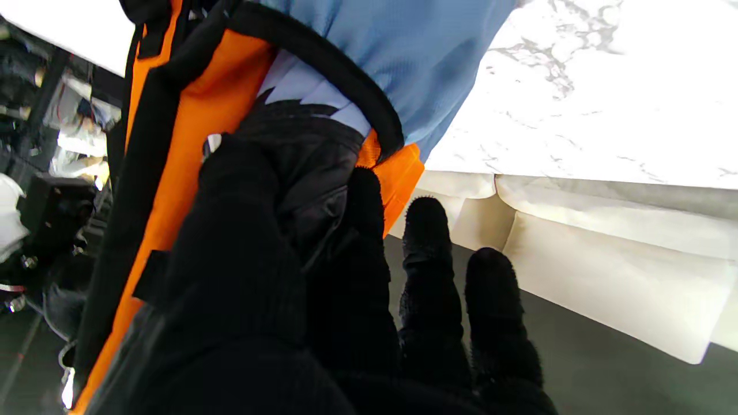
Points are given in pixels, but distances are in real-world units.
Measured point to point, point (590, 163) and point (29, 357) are 4.356 m apart.
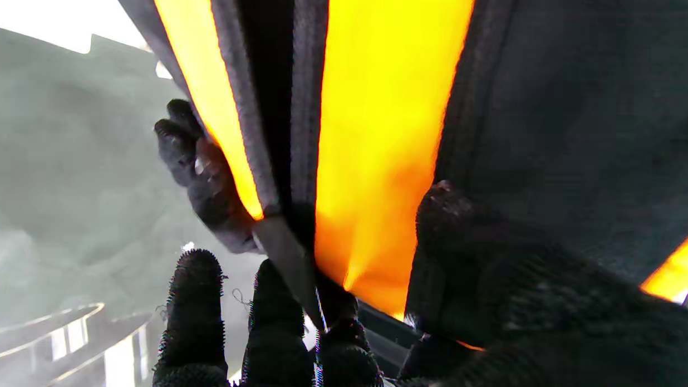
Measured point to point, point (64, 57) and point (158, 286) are 0.462 m apart.
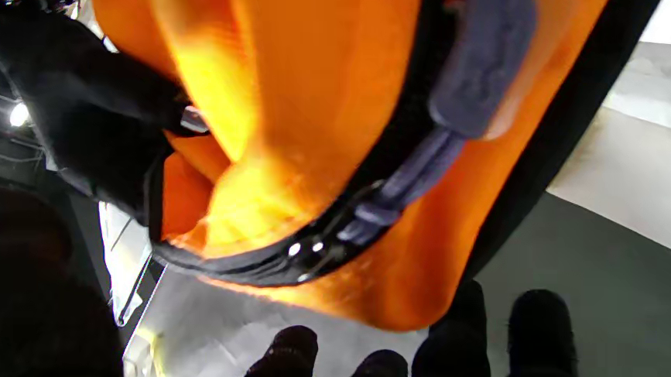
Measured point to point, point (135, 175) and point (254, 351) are 0.733 m apart.
